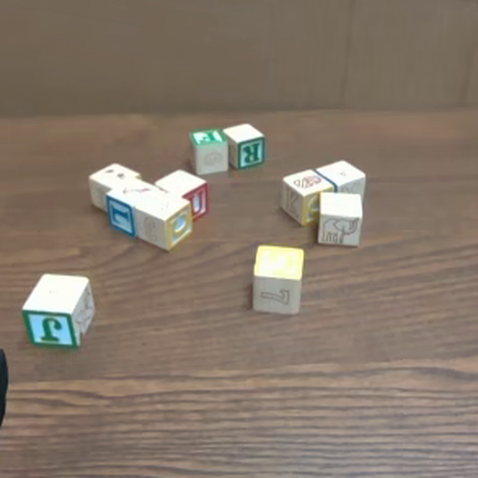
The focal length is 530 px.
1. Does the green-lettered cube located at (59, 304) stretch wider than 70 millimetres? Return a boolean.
false
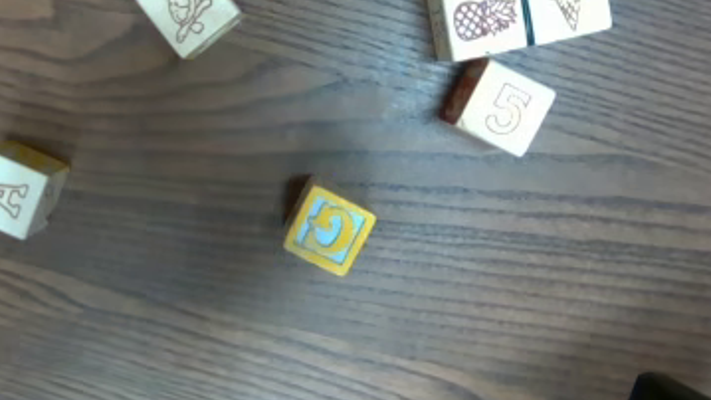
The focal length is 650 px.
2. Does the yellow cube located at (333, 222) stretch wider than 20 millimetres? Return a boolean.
true
